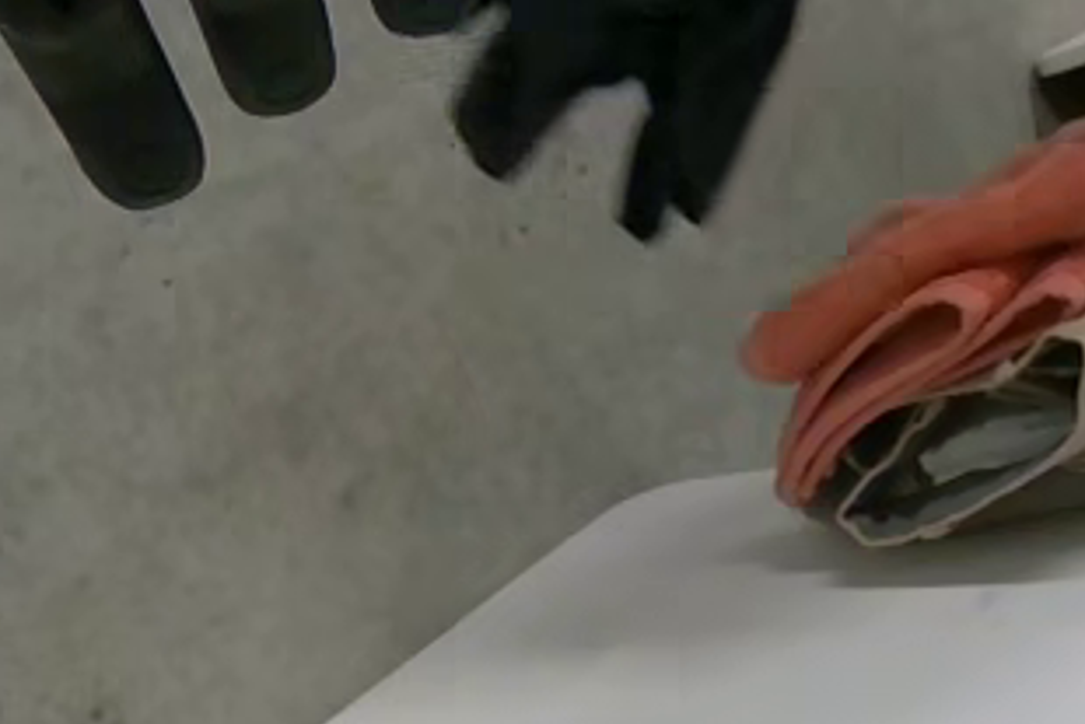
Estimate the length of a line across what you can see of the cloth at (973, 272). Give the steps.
True span: about 8.0 cm
Edge pixels: (924, 200), (1025, 348)
Apparent span = sqrt((1025 - 924)^2 + (348 - 200)^2) = 179 px
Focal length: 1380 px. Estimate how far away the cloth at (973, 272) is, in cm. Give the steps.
Depth = focal length * true span / apparent span = 1380 * 8.0 / 179 = 61.7 cm
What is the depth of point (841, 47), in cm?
136.3
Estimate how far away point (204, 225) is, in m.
0.77
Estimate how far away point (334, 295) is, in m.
0.84
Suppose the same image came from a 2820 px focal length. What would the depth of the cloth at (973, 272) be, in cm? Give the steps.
Depth = focal length * true span / apparent span = 2820 * 8.0 / 179 = 126.0 cm
